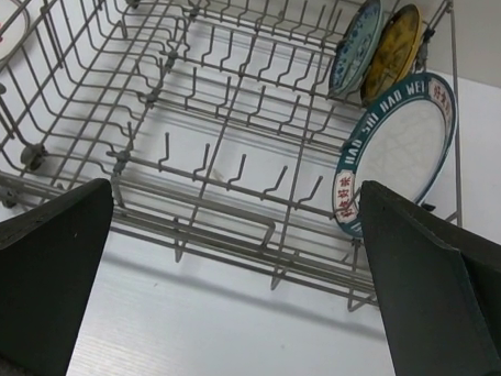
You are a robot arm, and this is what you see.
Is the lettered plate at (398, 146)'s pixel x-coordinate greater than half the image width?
yes
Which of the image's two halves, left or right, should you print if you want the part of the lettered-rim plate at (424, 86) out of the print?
left
